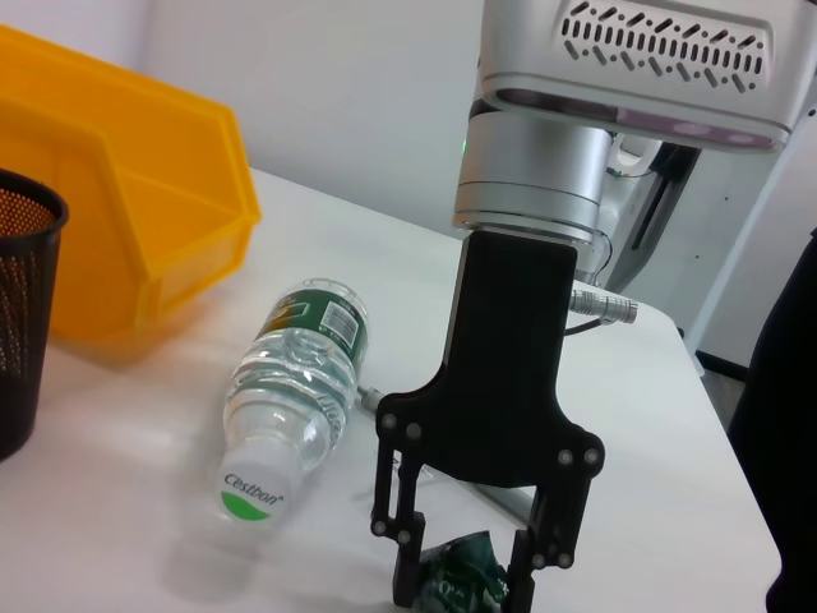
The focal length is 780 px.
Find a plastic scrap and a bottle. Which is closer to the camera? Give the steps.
Plastic scrap: pixel (466, 579), depth ≈ 31.1 cm
Bottle: pixel (291, 390), depth ≈ 34.8 cm
Depths: 31.1 < 34.8
Closer: plastic scrap
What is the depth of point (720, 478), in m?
0.509
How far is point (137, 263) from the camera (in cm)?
38.1
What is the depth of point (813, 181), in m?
2.490
